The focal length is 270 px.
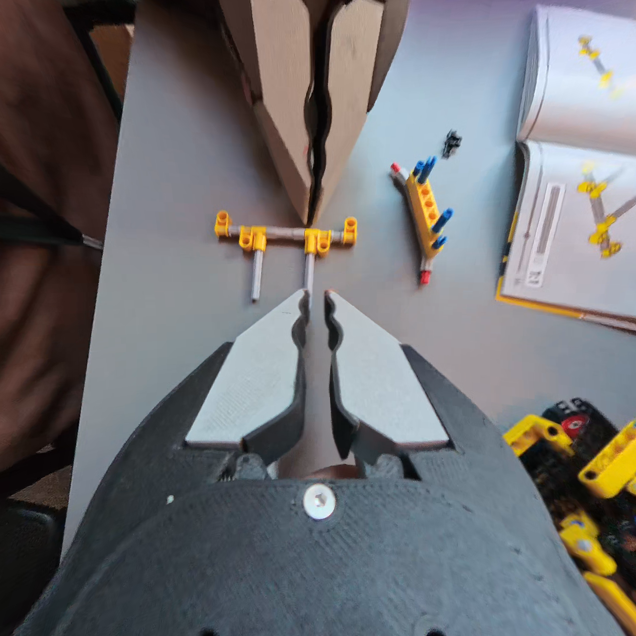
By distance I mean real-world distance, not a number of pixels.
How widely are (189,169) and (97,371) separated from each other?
14.4 cm

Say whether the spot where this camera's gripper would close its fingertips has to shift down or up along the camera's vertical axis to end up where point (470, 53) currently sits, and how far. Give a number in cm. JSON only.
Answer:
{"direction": "up", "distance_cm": 18.4}

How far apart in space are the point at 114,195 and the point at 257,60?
0.13 m

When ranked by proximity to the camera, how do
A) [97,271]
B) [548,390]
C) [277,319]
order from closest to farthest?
1. [277,319]
2. [548,390]
3. [97,271]

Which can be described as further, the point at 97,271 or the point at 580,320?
the point at 97,271

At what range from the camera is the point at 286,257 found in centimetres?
17.1

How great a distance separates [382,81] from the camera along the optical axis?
13.8 cm

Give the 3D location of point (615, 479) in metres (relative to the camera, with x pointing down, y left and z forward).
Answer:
(0.064, -0.119, 0.106)

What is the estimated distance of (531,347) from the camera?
0.16m

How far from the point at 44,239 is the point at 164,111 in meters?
0.12

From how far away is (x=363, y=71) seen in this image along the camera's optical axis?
0.437ft

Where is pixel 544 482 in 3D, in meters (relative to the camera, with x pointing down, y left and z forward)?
(0.074, -0.102, 0.120)

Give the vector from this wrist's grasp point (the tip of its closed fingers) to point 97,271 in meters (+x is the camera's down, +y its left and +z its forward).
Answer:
(-0.024, 0.177, 0.061)

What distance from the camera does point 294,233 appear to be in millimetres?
167

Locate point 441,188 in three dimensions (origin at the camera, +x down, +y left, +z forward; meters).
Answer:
(-0.086, -0.083, 0.179)

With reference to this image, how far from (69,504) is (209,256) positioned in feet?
0.51

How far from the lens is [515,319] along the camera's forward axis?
0.16m

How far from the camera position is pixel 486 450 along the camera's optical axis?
0.06 m

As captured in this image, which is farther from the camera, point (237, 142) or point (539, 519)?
point (237, 142)

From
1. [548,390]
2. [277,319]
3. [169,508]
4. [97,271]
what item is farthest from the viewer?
[97,271]

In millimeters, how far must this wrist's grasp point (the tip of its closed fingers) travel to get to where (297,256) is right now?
34

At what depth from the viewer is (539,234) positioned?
0.16 meters

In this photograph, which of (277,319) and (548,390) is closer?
(277,319)

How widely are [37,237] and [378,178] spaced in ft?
0.74

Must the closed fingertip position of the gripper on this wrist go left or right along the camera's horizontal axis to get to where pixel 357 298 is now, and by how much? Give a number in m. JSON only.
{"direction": "right", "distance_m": 0.025}

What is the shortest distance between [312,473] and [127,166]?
0.766ft

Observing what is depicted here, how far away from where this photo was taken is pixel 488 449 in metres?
0.06
